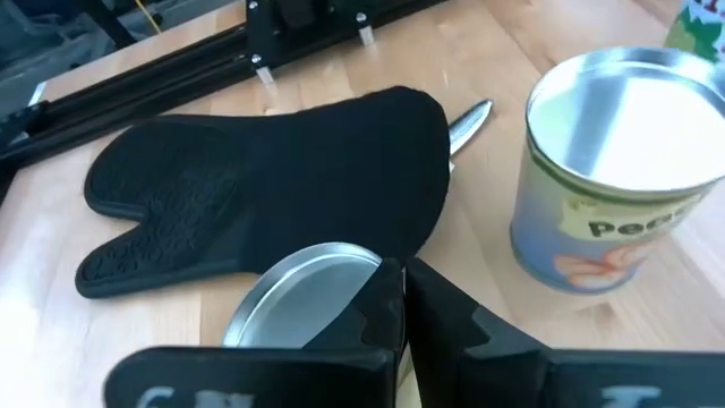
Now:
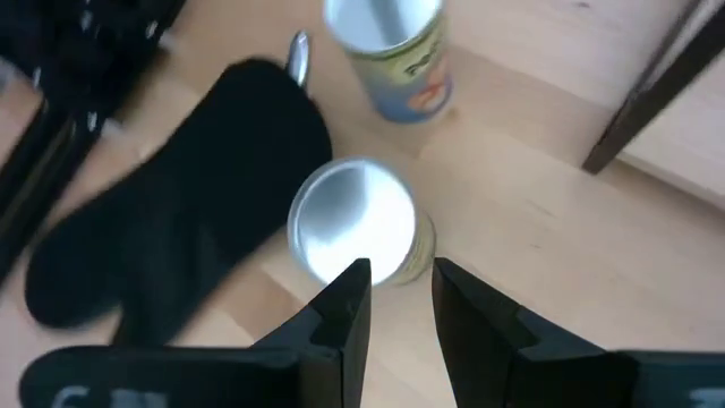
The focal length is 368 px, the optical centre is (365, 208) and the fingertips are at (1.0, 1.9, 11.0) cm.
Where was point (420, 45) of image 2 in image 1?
[639, 207]
